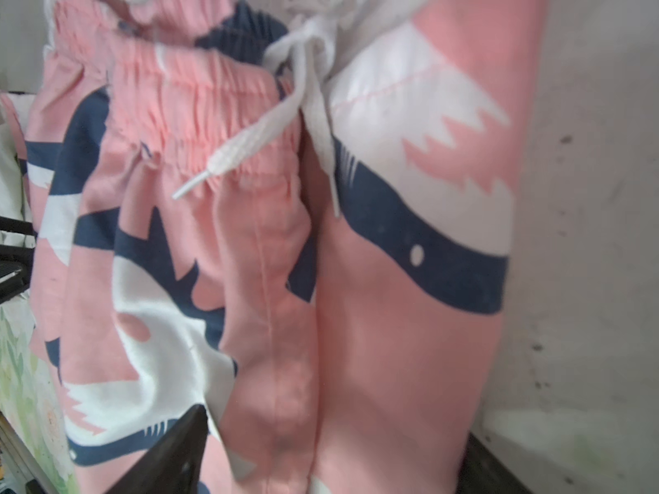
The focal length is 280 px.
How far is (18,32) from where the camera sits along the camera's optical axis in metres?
0.25

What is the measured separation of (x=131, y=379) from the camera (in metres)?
0.09

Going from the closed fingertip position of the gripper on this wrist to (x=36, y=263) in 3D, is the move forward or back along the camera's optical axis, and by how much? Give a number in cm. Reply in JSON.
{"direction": "forward", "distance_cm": 3.5}

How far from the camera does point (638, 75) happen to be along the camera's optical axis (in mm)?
68

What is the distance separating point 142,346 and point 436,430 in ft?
0.29

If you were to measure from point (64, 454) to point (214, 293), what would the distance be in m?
0.42

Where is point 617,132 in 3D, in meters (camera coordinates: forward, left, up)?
(0.070, -0.068, 0.025)

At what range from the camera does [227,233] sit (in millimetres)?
71

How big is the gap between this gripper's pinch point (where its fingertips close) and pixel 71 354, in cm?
8.9

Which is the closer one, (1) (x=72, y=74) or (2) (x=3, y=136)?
(1) (x=72, y=74)

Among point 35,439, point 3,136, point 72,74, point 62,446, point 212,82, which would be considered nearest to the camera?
point 212,82

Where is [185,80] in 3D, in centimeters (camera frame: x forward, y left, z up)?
(6.8, 3.5, 3.8)

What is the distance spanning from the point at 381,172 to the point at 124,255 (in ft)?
0.25

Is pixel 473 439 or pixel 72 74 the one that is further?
pixel 72 74

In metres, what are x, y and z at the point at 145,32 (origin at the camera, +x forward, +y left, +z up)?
(0.077, 0.051, 0.055)

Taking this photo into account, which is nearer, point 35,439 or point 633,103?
point 633,103

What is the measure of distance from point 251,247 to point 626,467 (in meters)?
0.11

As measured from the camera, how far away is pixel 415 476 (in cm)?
7.3

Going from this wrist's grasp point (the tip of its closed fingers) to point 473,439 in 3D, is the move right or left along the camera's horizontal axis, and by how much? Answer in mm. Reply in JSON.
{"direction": "right", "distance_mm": 44}

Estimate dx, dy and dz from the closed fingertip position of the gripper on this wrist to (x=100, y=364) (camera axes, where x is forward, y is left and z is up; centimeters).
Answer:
(0.1, 7.6, 1.6)

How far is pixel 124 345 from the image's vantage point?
0.09 metres

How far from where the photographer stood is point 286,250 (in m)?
0.08

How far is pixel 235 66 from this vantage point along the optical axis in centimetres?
6.8

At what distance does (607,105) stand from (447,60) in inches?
1.59

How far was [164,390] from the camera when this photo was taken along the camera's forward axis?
3.50 inches

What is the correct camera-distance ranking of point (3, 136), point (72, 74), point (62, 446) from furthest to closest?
1. point (62, 446)
2. point (3, 136)
3. point (72, 74)

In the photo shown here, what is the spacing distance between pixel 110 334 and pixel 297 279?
0.07 meters
